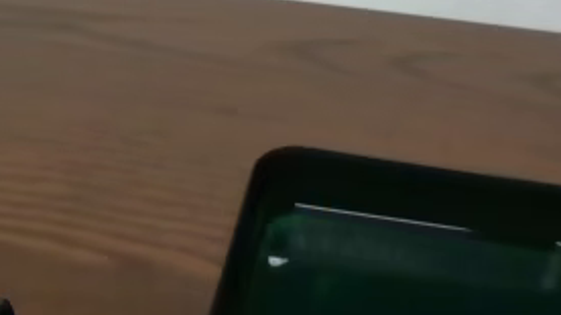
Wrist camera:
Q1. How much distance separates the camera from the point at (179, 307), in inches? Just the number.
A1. 12.4

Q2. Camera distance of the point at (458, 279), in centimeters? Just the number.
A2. 33.9

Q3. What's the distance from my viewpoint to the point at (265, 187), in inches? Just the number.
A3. 13.7

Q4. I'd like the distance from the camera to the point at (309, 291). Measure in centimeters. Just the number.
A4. 32.6

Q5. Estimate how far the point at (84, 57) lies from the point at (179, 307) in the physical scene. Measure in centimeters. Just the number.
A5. 25.3

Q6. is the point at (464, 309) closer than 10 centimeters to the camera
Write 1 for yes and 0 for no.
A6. 0

